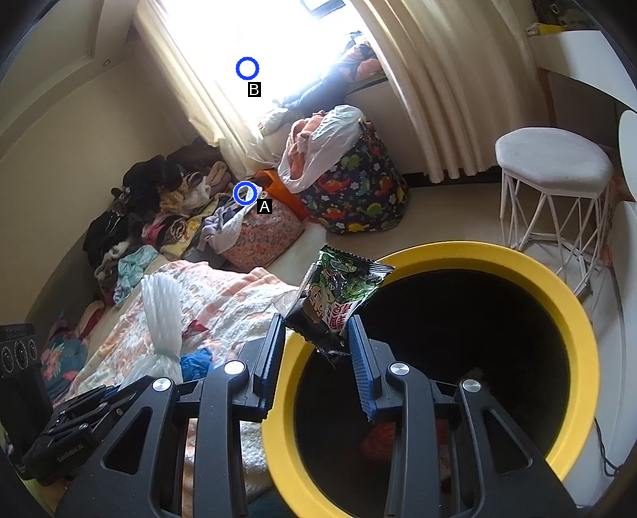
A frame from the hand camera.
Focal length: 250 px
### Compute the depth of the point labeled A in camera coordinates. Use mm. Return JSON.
{"result_mm": 1459}

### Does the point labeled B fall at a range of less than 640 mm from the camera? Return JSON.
{"result": false}

